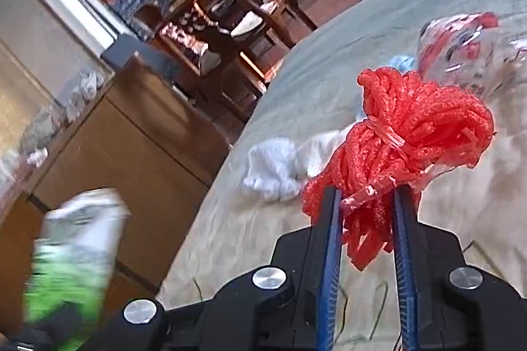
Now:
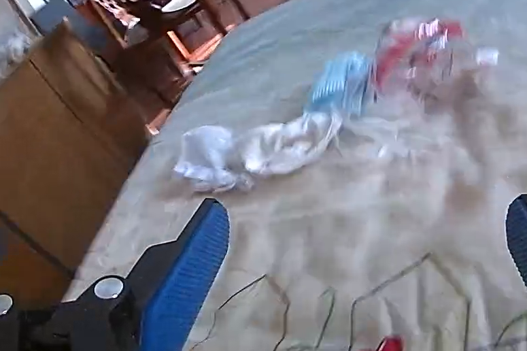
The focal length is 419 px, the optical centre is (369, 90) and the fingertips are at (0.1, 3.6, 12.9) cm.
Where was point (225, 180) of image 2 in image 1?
[290, 188]
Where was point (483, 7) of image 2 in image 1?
out of view
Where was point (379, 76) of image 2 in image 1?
[421, 75]
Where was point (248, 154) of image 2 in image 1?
[309, 162]
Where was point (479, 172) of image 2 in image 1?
[519, 159]
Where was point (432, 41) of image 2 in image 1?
[467, 35]
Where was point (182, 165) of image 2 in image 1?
[251, 178]
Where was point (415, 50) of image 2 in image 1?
[451, 47]
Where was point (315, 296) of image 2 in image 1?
[371, 290]
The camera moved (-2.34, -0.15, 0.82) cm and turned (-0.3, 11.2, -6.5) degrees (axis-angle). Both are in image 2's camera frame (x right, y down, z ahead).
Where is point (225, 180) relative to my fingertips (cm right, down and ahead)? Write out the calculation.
Same point in image 1: (290, 188)
Lens distortion: too large to triangulate
Estimated depth ≈ 28.3 cm
Right of the camera ≈ -10.3 cm
Down from the camera ≈ 6.4 cm
From the fingertips = (right, down, depth) − fingertips = (-10.3, 6.4, 28.3) − (0.1, 3.6, 12.9) = (-10.4, 2.8, 15.4) cm
Between the fingers? no
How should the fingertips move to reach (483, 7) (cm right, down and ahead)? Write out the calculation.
Same point in image 1: out of view, so can't triangulate
Estimated depth ≈ 31.4 cm
Right of the camera ≈ 8.9 cm
Down from the camera ≈ -6.5 cm
From the fingertips = (right, down, depth) − fingertips = (8.9, -6.5, 31.4) − (0.1, 3.6, 12.9) = (8.8, -10.1, 18.5) cm
Between the fingers? no
